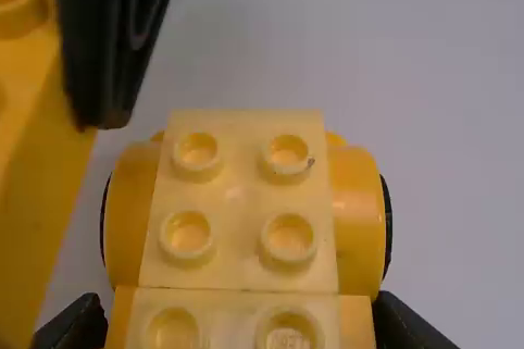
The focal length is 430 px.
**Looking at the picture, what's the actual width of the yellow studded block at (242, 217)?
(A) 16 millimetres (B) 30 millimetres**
(B)

